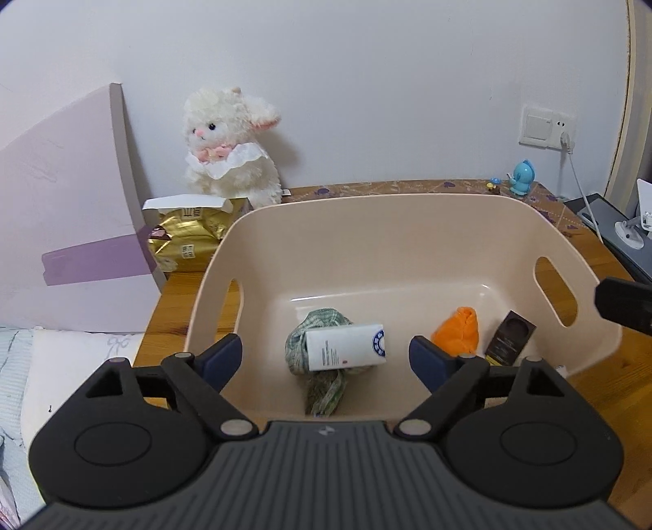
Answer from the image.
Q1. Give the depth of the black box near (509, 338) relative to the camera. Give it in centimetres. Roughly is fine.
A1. about 22 centimetres

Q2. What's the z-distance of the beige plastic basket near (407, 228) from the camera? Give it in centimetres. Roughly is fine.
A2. about 29 centimetres

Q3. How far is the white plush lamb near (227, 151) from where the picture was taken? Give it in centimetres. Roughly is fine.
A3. about 40 centimetres

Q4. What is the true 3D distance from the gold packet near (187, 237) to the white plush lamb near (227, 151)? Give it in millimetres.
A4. about 135 millimetres

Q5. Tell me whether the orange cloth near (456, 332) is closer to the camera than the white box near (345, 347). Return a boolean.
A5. false

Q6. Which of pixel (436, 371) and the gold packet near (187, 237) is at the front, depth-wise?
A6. pixel (436, 371)

